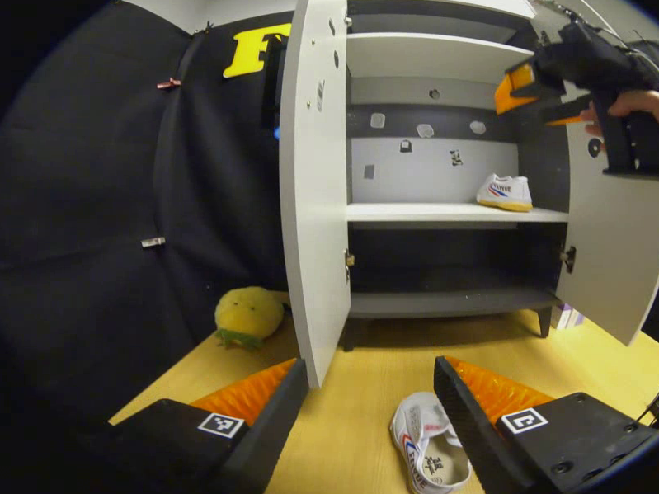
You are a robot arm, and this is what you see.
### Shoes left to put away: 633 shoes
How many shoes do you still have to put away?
I still have 633 shoes to put away.

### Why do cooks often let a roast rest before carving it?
Resting helps the meat hold on to its juices when it is cut.

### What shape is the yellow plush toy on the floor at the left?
Roughly round

### How distant is the yellow plush toy at (249,315) from the spot at pixel (496,348)? Use cm. Roughly is fine.
56

### please estimate depth for the shoe cabinet at (440,145)
Use cm. Roughly is fine.
64

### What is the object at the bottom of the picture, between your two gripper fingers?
A white shoe

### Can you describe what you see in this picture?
An open white and grey cabinet stands on a light wooden floor against black cloth, with one white shoe on its shelf, another on the floor between my gripper's jaws, and a second gripper at the upper right.

